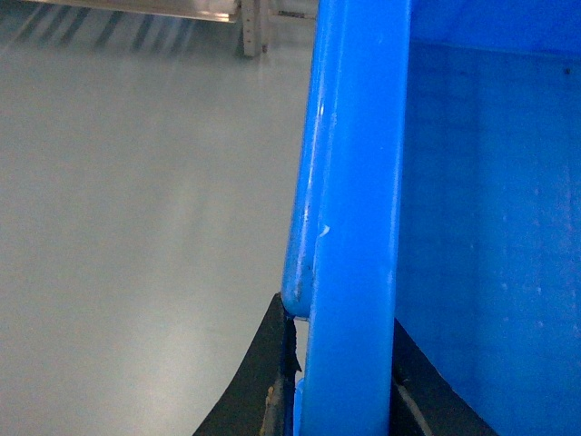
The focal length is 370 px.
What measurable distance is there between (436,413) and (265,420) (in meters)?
0.030

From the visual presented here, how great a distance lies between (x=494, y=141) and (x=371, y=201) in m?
0.216

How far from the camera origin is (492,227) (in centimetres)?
22.7

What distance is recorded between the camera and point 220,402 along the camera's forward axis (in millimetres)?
66

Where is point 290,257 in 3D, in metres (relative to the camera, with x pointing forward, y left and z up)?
(0.072, 0.002, -0.006)

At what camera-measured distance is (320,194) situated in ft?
0.227

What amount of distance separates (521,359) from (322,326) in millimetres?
207

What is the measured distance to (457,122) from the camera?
251 mm

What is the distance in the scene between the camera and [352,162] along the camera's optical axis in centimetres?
7.0

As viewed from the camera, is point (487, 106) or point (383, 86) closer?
point (383, 86)

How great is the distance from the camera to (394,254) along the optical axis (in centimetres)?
6.6

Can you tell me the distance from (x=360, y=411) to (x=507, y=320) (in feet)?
0.641

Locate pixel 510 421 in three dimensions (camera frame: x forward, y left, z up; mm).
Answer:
(208, -121, -112)

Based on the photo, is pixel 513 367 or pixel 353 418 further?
pixel 513 367

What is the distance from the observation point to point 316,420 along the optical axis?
0.199 feet

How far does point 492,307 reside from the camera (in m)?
0.218
